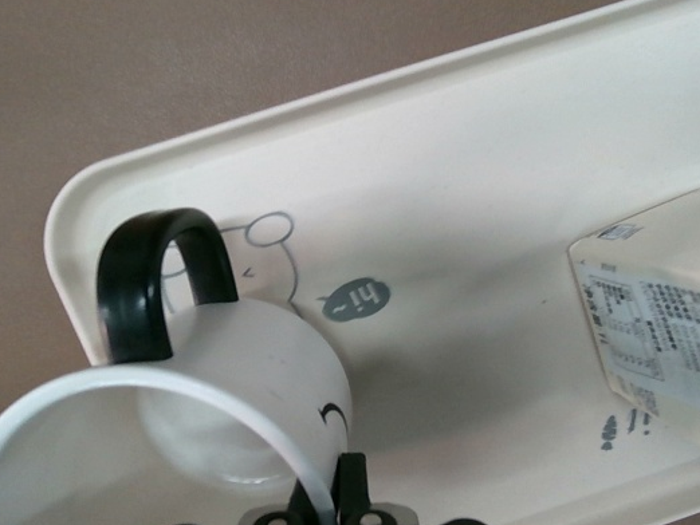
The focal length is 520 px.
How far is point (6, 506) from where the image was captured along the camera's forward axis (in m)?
0.133

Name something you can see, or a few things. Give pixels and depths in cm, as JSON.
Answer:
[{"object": "cream tray", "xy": [472, 162], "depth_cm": 20.9}, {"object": "white cup", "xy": [238, 390], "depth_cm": 12.2}, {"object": "black loop handle", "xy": [152, 284], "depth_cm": 12.2}]

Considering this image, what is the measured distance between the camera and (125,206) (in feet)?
0.670

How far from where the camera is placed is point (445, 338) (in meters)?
0.219

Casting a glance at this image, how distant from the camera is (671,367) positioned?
0.575ft

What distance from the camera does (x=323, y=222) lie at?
20.9 centimetres

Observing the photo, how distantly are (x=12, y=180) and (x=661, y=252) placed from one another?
236 mm

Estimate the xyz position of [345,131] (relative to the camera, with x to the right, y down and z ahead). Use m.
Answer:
(-0.002, -0.051, 0.205)

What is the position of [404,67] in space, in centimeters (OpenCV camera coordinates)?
(2.1, -7.5, 20.3)

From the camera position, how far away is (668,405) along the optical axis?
18.5 cm

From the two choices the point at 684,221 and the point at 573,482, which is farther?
the point at 573,482

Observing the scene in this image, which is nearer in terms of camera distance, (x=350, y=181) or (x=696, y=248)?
(x=696, y=248)

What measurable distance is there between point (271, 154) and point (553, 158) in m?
0.113

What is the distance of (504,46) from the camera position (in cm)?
20.2

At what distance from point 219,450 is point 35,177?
0.127 m

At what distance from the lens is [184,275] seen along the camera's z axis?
0.685 ft

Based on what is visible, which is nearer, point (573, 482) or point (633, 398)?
point (633, 398)

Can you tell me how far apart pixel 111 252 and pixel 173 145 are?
3.44 inches
